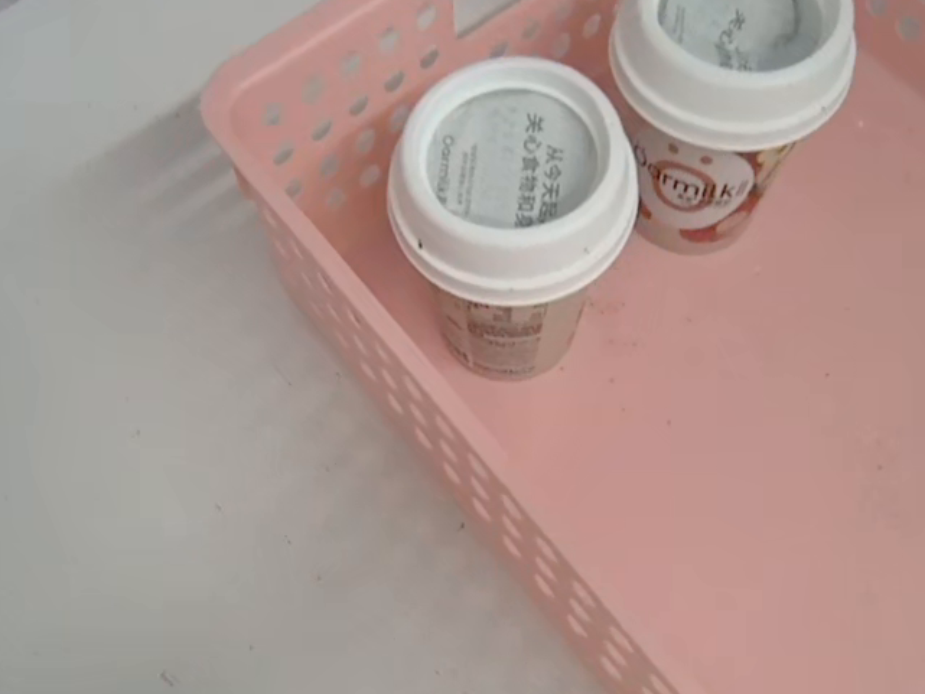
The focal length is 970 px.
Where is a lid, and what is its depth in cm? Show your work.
Position in the image: (518, 170)
Endpoints: (513, 58), (513, 305)
Apparent span = 305 - 58 = 247 px
Physical span ≈ 7.5 cm
Distance from the camera = focal length × physical span / apparent span = 970 × 7.5 / 247 = 29.5 cm
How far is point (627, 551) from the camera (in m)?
0.311
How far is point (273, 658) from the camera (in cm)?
30.4
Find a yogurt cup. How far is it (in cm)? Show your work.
Position in the image: (729, 38)
Endpoints: (620, 6), (797, 145)
Apparent span = √((797 - 620)² + (145 - 6)²) = 225 px
Physical span ≈ 6.6 cm
Distance from the camera = focal length × physical span / apparent span = 970 × 6.6 / 225 = 28.5 cm
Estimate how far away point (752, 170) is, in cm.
31.4
